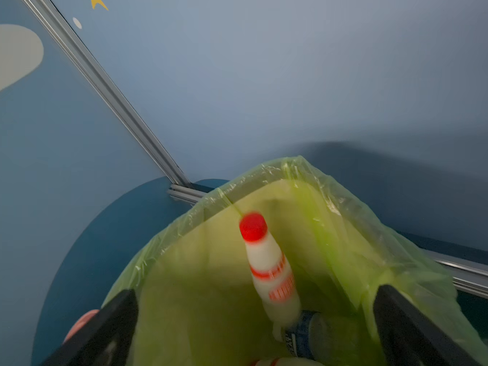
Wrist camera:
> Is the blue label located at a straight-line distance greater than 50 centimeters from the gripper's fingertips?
no
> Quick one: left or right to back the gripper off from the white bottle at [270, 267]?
left
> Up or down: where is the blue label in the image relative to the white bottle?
down
